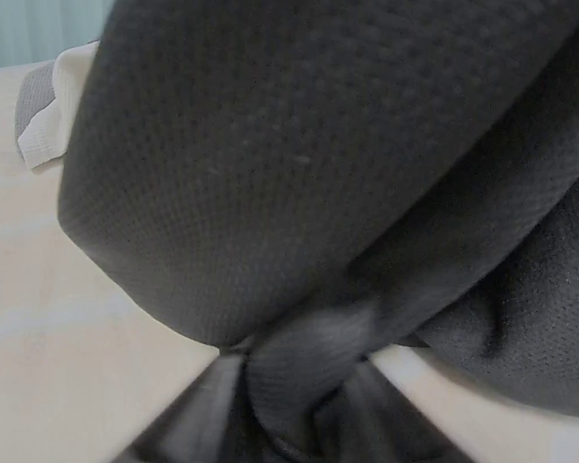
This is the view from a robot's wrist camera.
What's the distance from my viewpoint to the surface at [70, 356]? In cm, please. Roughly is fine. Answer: That's 10 cm.
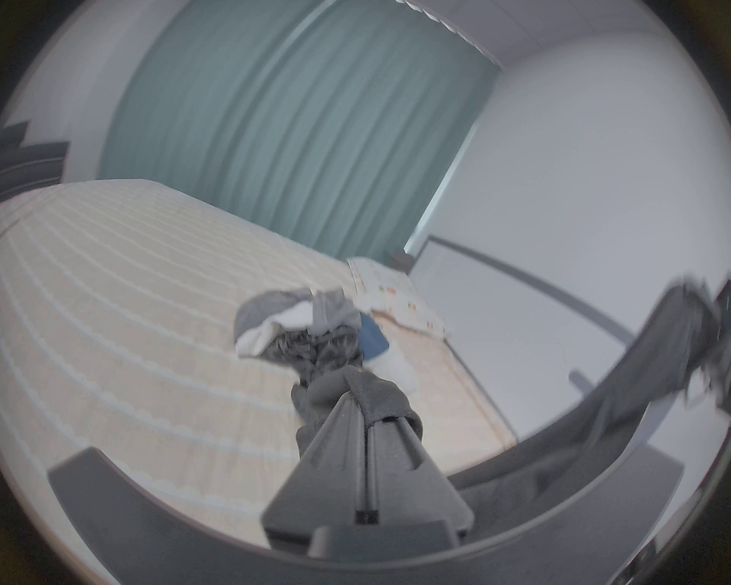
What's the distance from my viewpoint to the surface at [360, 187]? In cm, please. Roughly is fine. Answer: That's 145 cm.
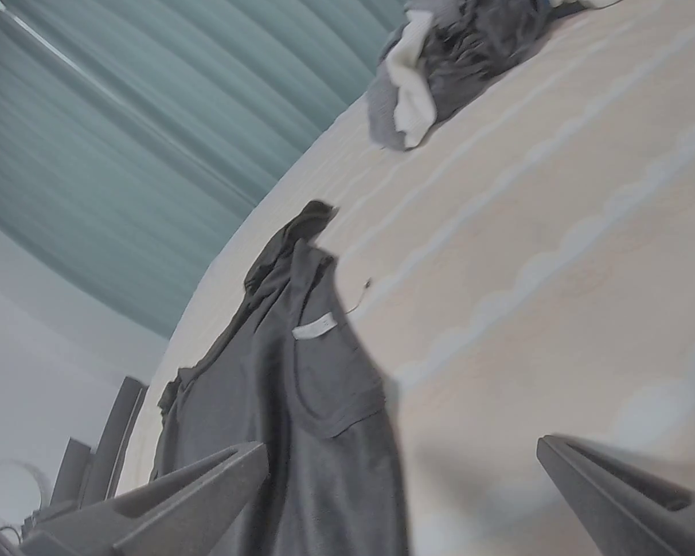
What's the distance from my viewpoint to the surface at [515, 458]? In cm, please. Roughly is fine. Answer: That's 8 cm.
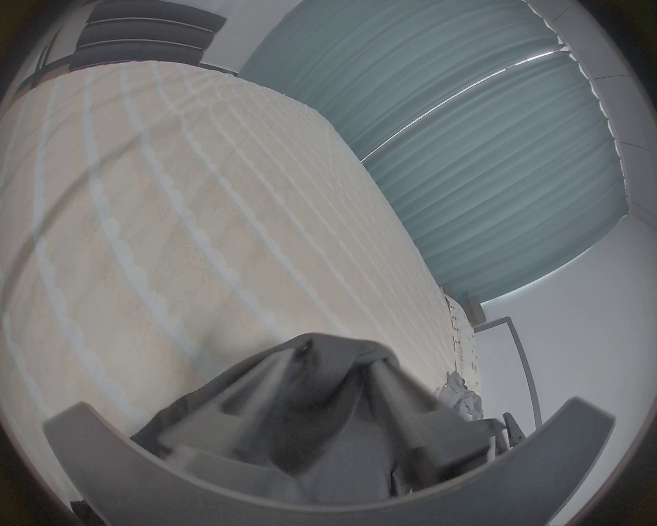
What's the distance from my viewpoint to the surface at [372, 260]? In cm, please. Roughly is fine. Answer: That's 46 cm.
